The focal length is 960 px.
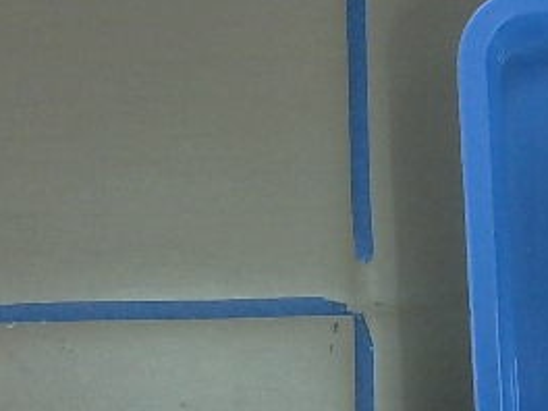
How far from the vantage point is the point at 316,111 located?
0.52m

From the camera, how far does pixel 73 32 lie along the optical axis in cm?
53.6

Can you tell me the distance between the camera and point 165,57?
52.9 centimetres

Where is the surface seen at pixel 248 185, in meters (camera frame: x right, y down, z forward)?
(-0.013, -0.010, 0.519)

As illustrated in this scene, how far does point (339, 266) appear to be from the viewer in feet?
1.67

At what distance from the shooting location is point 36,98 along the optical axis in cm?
53.6

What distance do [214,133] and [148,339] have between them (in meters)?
0.12

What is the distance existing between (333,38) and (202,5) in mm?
72

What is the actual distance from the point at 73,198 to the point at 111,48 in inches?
3.22

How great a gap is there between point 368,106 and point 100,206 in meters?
0.15

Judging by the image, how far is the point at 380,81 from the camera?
1.684 ft

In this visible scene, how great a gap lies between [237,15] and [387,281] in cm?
16.2

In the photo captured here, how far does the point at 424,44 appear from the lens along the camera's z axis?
1.678 ft

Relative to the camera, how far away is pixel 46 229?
53.1 centimetres

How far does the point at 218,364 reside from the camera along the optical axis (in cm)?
51.5

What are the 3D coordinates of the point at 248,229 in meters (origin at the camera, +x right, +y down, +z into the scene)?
(-0.013, 0.013, 0.518)

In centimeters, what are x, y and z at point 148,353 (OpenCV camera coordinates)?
(-6.6, 7.9, 52.0)

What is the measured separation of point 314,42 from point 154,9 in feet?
0.28
